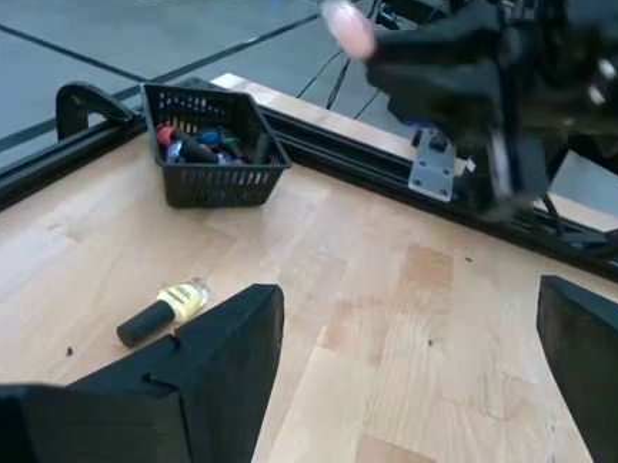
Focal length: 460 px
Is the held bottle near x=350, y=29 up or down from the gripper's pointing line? Up.
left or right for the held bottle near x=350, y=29 Left.
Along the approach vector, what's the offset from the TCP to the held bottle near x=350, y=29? 0.182 m.
